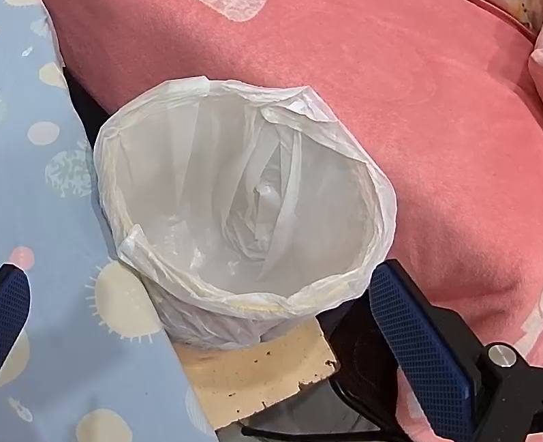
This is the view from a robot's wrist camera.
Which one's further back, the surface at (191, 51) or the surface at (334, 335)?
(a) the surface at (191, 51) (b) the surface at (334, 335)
b
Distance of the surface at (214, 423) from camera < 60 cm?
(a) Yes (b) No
a
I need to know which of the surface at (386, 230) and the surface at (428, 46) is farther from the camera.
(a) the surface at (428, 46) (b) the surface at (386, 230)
a
